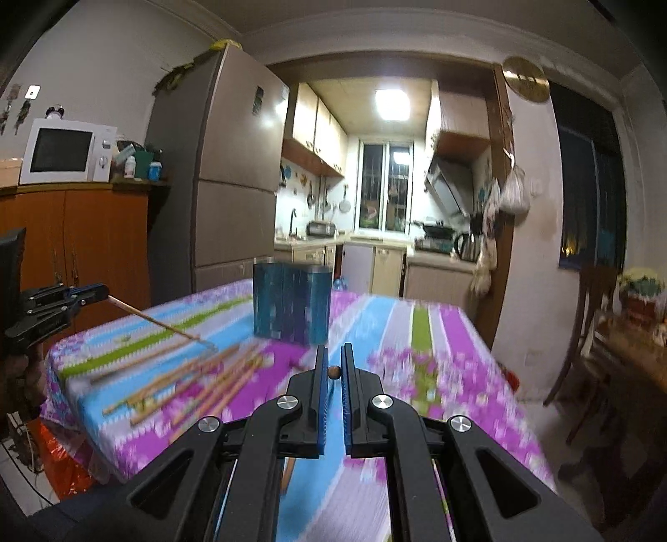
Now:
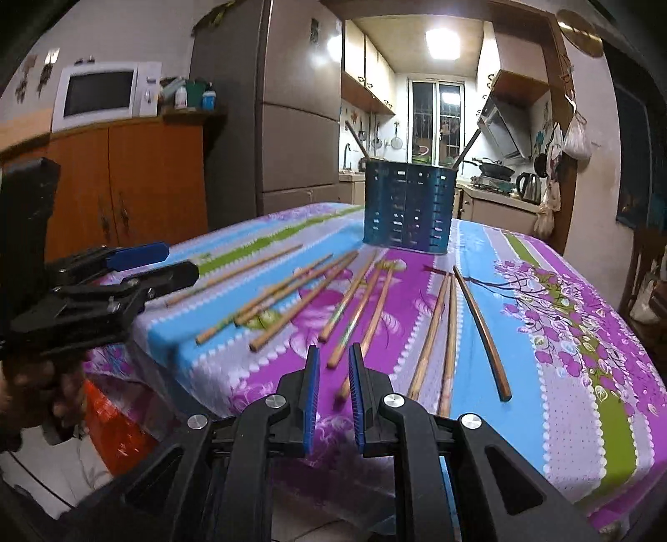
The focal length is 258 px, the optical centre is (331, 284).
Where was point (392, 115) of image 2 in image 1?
[341, 178]
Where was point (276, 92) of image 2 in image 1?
[212, 167]
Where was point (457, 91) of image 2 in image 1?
[407, 150]
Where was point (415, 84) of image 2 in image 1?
[366, 145]
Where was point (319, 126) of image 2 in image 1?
[253, 200]
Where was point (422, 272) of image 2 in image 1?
[286, 367]
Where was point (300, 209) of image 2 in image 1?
[222, 289]
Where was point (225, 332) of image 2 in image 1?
[120, 410]
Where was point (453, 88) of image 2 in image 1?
[403, 148]
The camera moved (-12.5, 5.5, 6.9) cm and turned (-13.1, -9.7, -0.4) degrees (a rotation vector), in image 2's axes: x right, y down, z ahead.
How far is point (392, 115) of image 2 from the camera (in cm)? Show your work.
Same point in image 1: (341, 178)
Lens distortion: too large to triangulate
Estimated depth ≈ 288.9 cm
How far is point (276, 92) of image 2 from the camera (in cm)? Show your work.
Same point in image 1: (212, 167)
Lens distortion: too large to triangulate
Estimated depth ≈ 75.8 cm
